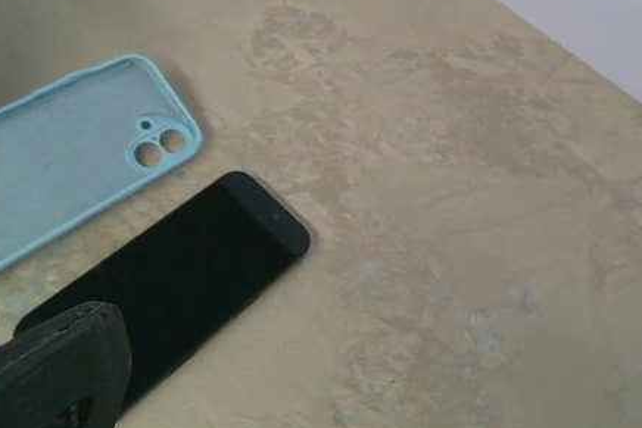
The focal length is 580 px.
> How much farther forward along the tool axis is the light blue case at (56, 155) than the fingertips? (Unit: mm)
223
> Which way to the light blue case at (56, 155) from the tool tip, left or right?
left
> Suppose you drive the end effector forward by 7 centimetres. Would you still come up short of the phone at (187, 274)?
Yes.
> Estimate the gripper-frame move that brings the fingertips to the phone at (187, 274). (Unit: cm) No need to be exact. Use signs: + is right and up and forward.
(-11, -13, 18)
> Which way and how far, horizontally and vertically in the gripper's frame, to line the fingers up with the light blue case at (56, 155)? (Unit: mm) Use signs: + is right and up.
(-195, -84)
